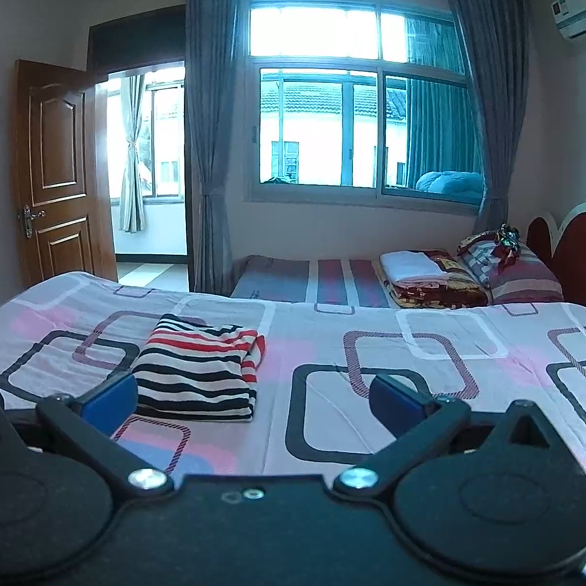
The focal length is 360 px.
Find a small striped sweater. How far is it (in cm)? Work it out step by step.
Pixel: (195, 372)
Endpoints: (136, 361), (256, 381)
Apparent size = sqrt((256 - 136)^2 + (381 - 361)^2) = 122 px
Actual size: about 20.7 cm
Distance from the camera = focal length * actual size / apparent size = 360 * 20.7 / 122 = 61.1 cm
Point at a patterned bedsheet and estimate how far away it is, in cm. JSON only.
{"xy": [75, 329], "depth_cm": 77.6}
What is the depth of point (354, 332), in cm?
79.4
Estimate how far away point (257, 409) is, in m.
0.548
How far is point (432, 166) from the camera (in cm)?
321.2
